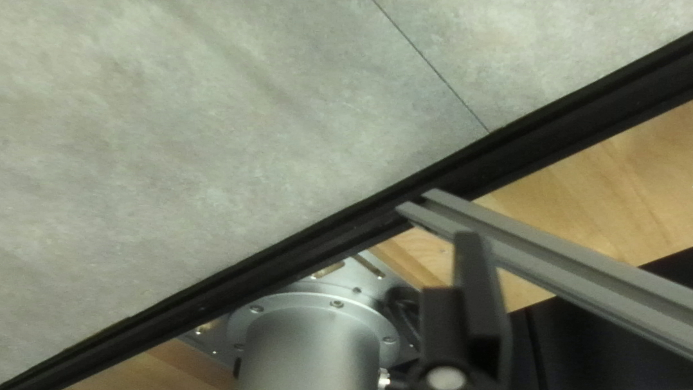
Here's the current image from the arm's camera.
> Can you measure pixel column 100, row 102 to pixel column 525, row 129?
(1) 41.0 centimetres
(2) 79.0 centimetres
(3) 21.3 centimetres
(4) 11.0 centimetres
(3)
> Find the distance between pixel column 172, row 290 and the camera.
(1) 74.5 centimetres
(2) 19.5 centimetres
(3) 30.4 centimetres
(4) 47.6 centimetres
(4)
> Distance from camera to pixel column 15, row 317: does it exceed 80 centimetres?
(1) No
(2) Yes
(1)
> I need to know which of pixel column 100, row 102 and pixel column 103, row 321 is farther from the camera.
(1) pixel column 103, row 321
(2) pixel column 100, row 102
(1)
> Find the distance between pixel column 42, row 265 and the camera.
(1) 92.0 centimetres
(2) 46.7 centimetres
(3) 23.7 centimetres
(2)
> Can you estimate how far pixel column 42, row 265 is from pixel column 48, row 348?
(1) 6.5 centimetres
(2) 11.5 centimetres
(2)
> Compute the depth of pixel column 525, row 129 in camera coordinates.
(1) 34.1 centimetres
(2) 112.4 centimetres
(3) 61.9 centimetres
(1)
